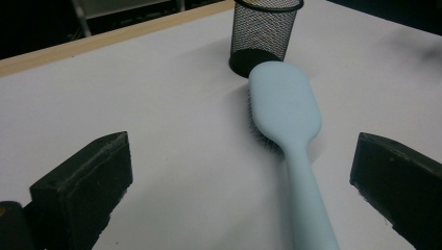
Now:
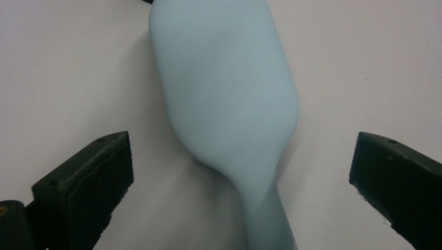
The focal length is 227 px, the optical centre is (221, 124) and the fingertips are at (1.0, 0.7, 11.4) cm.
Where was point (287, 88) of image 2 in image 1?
[315, 111]
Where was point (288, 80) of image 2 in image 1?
[315, 108]
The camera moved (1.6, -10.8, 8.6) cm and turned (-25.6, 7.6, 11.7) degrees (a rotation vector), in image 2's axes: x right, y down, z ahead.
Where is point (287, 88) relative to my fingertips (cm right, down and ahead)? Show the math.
Same point in image 1: (315, 111)
Lens distortion: small
Without the rotation = (315, 111) rotated by (25.6, -7.6, -11.7) degrees = (277, -16)
Parallax in y = -16 - 88 = -104 px
Pixels from centre = -16 - 124 = -140 px
Depth = (focal length * move down - pixels from centre * move ahead) / parallax = (227 * (-10.8) - (-140) * 8.6) / (-104) = (-2451.6 - (-1204)) / (-104) = -1247.6 / (-104) = 12.0 cm
Right of the camera = (x - centre x) * depth / focal length = (287 - 221) * 12.0 / 227 = 3.5 cm
Down from the camera = (y - centre y) * depth / focal length = (88 - 124) * 12.0 / 227 = -1.9 cm
From the fingertips = (right, down, depth) - fingertips = (3.5, -1.9, 12.0) - (1.0, 0.7, 11.4) = (2.5, -2.6, 0.6) cm
Would the fingertips close on that exact spot? no
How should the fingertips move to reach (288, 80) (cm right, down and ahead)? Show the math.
Same point in image 1: (315, 108)
Lens distortion: small
Without the rotation = (315, 108) rotated by (25.6, -7.6, -11.7) degrees = (276, -20)
Parallax in y = -20 - 80 = -100 px
Pixels from centre = -20 - 124 = -144 px
Depth = (focal length * move down - pixels from centre * move ahead) / parallax = (227 * (-10.8) - (-144) * 8.6) / (-100) = (-2451.6 - (-1238.4)) / (-100) = -1213.2 / (-100) = 12.1 cm
Right of the camera = (x - centre x) * depth / focal length = (288 - 221) * 12.1 / 227 = 3.6 cm
Down from the camera = (y - centre y) * depth / focal length = (80 - 124) * 12.1 / 227 = -2.3 cm
From the fingertips = (right, down, depth) - fingertips = (3.6, -2.3, 12.1) - (1.0, 0.7, 11.4) = (2.6, -3.0, 0.7) cm
Would the fingertips close on that exact spot? no
